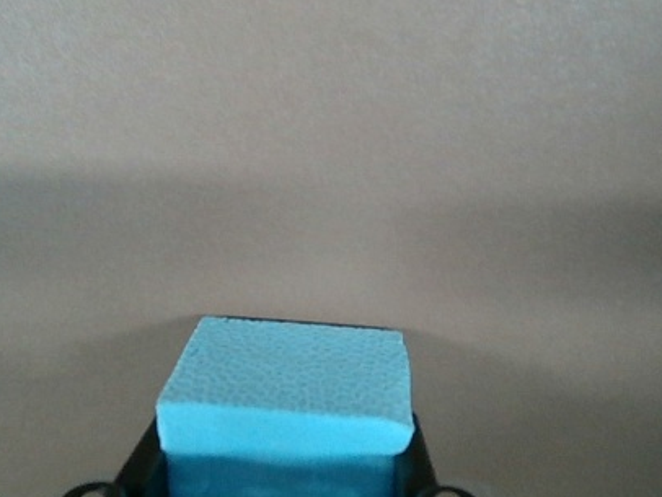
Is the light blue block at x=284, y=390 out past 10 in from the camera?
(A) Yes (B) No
(B)
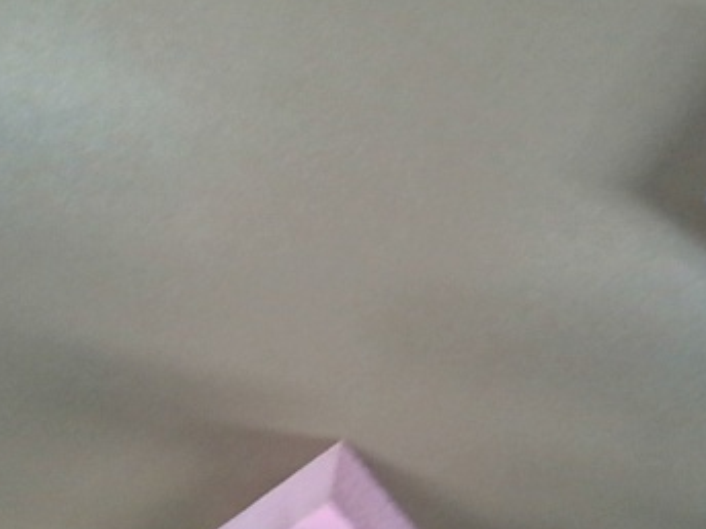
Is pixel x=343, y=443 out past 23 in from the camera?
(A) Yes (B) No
(B)
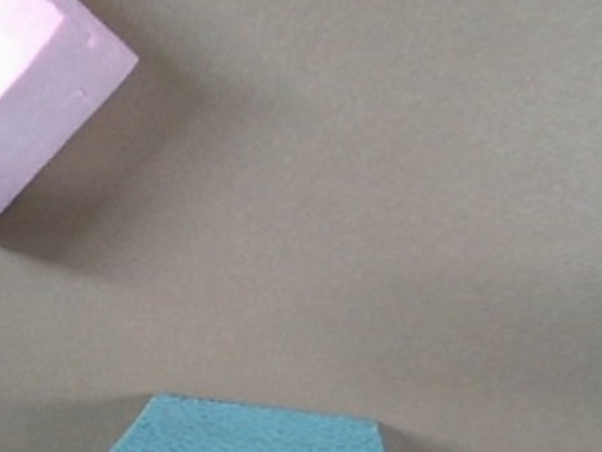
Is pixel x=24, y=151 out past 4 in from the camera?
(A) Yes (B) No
(A)
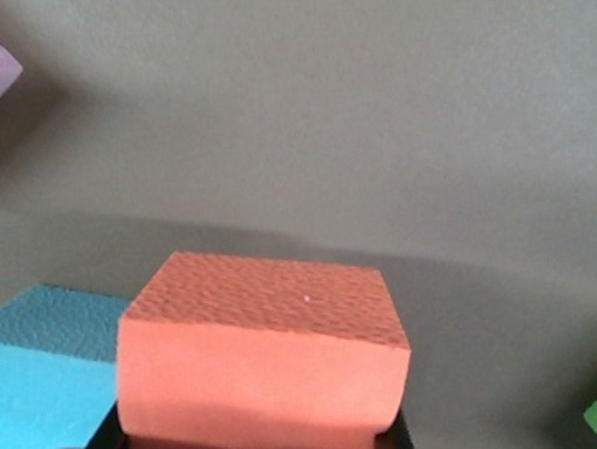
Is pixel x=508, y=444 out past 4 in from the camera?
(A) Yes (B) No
(A)
